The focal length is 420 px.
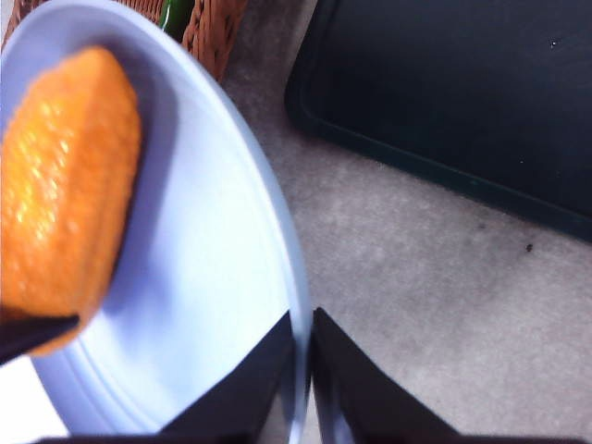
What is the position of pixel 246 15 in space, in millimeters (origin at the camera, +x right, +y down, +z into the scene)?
(-40, -144, 293)

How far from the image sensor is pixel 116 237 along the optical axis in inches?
6.13

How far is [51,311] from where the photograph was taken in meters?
0.144

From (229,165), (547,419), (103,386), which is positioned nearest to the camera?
(229,165)

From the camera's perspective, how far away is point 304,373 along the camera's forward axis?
10.1 cm

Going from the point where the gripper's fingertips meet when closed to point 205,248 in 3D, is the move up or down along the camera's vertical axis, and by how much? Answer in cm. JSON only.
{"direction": "up", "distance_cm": 2.0}

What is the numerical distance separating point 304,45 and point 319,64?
17 millimetres

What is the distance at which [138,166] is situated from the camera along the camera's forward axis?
0.154 m

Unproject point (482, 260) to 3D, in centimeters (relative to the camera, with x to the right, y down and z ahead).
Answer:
(9.2, 2.1, 21.6)

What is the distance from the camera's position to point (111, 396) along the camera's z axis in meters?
0.167

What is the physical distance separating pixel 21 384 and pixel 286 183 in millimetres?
341

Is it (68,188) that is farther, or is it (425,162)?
(425,162)

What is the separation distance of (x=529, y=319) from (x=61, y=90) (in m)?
0.220

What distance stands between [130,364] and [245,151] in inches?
4.45

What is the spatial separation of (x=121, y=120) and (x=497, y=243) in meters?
0.181

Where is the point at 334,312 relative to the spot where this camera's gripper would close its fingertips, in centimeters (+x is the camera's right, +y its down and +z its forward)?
(1.8, 2.6, 13.1)

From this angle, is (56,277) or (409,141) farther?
(409,141)

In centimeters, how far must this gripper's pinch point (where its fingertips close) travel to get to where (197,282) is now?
4.4

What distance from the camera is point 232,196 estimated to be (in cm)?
12.5

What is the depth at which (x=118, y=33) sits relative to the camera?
12.8 centimetres

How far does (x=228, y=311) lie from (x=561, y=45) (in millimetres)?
196

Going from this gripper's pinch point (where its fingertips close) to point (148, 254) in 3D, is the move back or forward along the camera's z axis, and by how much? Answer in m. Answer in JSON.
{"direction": "forward", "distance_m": 0.035}

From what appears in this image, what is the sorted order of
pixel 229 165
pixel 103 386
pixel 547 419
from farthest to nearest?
1. pixel 547 419
2. pixel 103 386
3. pixel 229 165

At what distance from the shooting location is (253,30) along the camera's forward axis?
289mm

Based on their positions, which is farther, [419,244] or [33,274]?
[419,244]

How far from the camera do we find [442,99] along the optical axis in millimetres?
225

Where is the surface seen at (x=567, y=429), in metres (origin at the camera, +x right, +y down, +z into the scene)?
(0.125, 0.099, 0.196)
